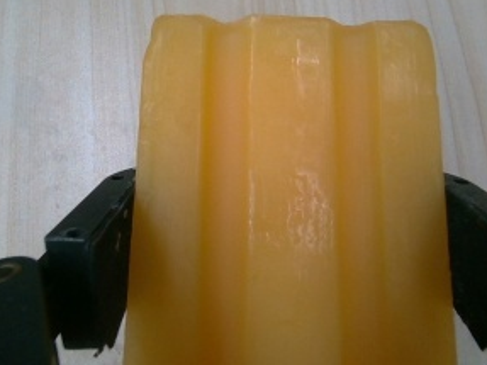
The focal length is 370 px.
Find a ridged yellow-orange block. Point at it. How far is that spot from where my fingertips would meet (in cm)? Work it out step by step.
Where the fingertips would meet: at (274, 182), depth ≈ 11.2 cm
Ridged yellow-orange block: at (289, 252), depth ≈ 7.3 cm
Ahead = object depth − fingertip depth = 7.3 − 11.2 = -3.9 cm
Right of the fingertips ≈ 0.0 cm
Down from the fingertips ≈ 1.1 cm
Straight-line distance = √(ahead² + right² + down²) = √((-3.9)² + 0.0² + 1.1²) = 4.1 cm
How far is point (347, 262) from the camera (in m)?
0.075
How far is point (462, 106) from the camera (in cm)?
17.9
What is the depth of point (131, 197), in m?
0.080
